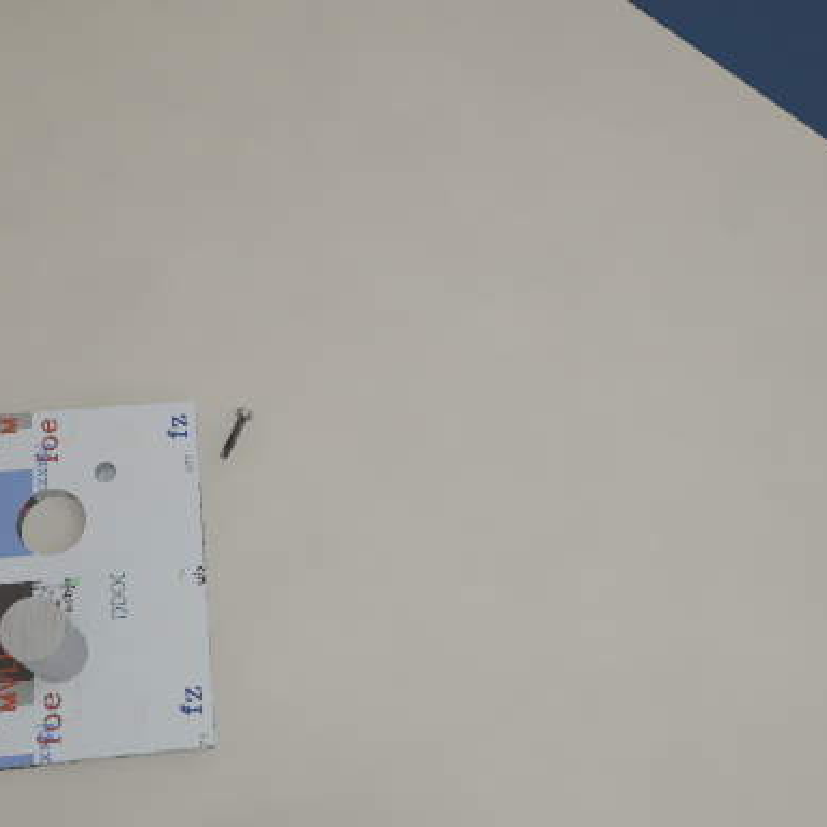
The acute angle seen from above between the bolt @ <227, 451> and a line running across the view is 69°.
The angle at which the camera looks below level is 68°.
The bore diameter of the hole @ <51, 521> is 36 millimeters.
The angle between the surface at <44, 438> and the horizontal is 0°.
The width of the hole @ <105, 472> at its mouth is 12 millimeters.
